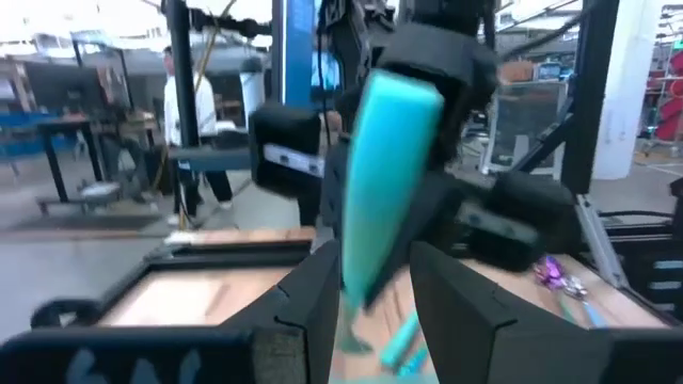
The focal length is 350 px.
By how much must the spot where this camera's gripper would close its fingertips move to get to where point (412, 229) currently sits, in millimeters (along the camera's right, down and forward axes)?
(23, -2, 58)

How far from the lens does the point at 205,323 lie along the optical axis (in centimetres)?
45.2

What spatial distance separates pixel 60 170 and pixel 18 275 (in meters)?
2.03

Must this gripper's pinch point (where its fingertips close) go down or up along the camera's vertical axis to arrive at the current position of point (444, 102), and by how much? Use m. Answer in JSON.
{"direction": "up", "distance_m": 0.067}

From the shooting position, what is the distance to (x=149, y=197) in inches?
152.94

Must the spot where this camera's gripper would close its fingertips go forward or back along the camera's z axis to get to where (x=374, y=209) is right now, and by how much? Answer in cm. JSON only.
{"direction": "forward", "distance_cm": 3.1}

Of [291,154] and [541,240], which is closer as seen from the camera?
[541,240]

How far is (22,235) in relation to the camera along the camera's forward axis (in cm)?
304.2

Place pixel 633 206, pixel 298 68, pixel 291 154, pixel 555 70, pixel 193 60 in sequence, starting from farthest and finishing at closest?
1. pixel 555 70
2. pixel 633 206
3. pixel 193 60
4. pixel 298 68
5. pixel 291 154

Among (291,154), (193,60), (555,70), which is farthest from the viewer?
(555,70)

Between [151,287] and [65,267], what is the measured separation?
256.7 cm

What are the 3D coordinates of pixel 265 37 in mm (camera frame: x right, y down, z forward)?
(-234, -464, 1015)

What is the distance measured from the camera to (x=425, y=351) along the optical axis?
38.7 centimetres

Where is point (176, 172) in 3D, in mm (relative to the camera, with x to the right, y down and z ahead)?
(-495, -67, 1014)

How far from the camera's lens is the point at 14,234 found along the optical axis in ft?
10.09

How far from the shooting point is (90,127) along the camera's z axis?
12.084 ft

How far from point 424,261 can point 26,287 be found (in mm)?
2990

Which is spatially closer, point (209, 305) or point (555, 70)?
point (209, 305)

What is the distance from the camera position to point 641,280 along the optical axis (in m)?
0.58

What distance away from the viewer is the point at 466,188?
0.601 feet

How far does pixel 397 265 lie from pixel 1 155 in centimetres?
611.7

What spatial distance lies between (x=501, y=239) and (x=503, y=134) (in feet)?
8.83

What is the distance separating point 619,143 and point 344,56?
405.9cm

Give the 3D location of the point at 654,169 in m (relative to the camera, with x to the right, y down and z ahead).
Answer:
(3.454, -0.289, 3.807)

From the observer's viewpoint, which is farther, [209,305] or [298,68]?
[298,68]

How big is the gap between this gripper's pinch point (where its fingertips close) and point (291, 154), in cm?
12.4

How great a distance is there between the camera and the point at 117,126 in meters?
3.86
